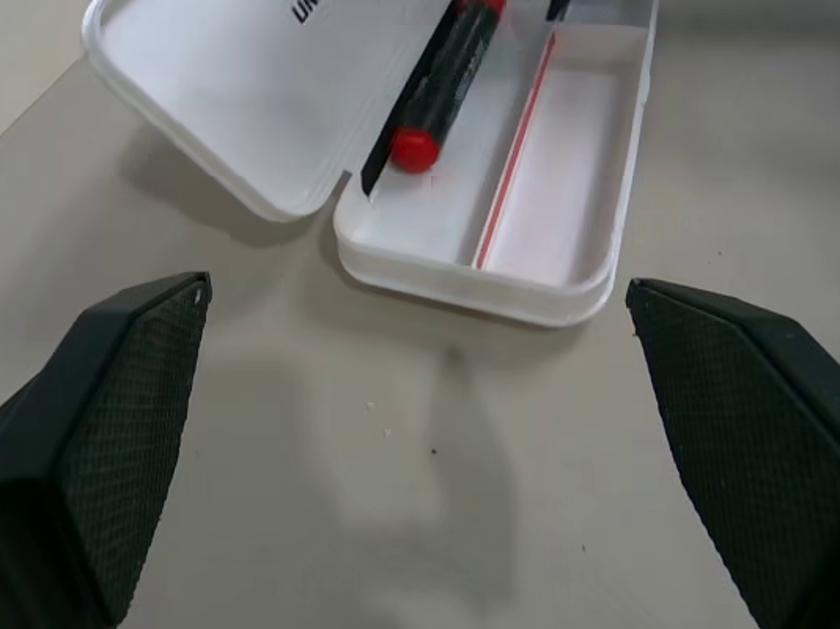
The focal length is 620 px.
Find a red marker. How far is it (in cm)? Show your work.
Location: (434, 106)
Endpoints: (434, 65), (470, 81)
Size in pixels = √((470 − 434)² + (81 − 65)²) = 39 px
Real size ≈ 1.7 cm
Distance = focal length × real size ÷ size in pixels = 620 × 1.7 ÷ 39 = 27.0 cm
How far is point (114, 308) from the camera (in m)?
0.077
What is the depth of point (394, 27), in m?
0.272
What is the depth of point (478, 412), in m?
0.174
